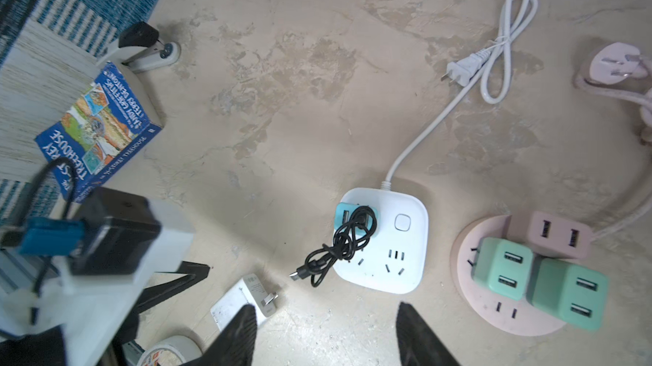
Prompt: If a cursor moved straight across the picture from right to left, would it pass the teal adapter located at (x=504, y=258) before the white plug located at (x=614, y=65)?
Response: no

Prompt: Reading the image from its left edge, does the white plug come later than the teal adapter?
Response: yes

